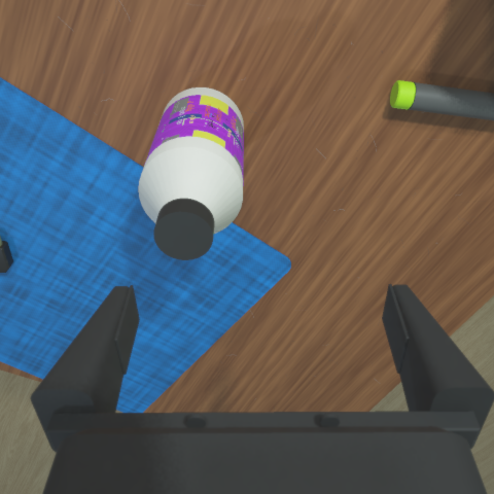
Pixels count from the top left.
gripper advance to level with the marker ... 198 millimetres
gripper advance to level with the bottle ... 106 millimetres
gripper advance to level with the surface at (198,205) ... 87 millimetres
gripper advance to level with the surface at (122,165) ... 212 millimetres
